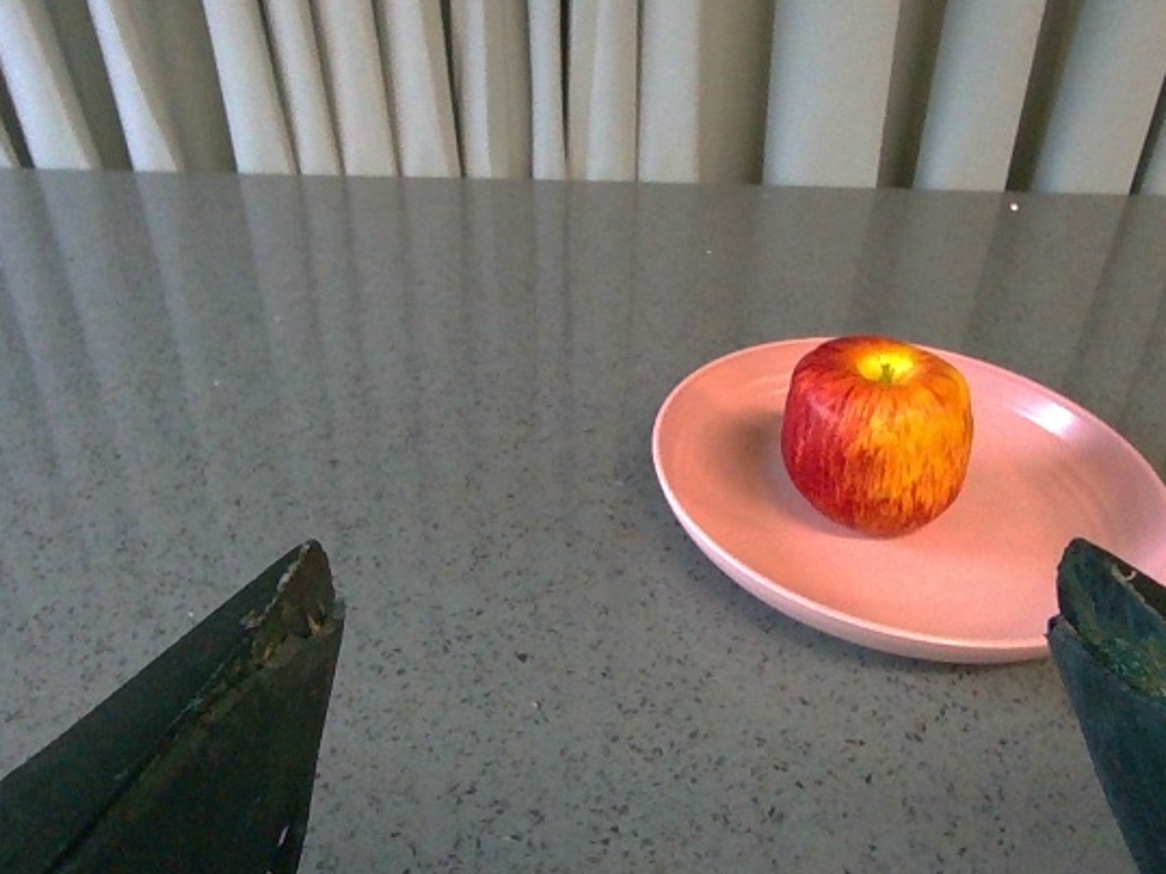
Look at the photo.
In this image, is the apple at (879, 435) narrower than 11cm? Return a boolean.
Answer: true
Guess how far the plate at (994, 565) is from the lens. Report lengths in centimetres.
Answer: Roughly 31.9cm from the viewpoint.
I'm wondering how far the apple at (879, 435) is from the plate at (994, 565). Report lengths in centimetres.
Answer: Roughly 7.4cm in a straight line.
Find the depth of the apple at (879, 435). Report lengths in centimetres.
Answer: It's about 29.6cm away.
